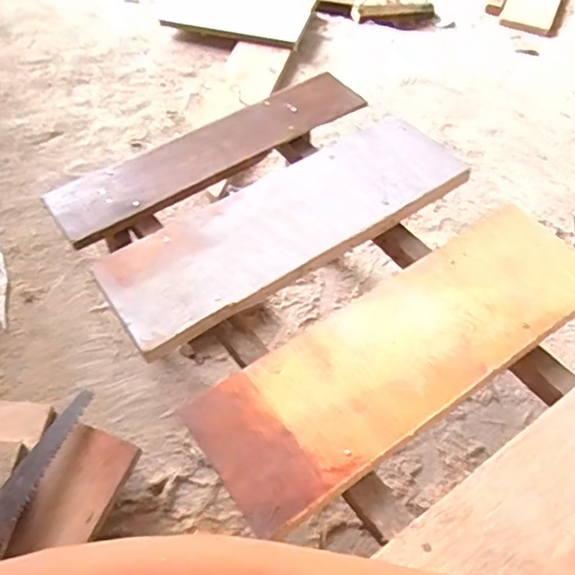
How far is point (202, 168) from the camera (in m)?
0.60
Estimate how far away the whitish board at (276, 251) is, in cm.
53.5
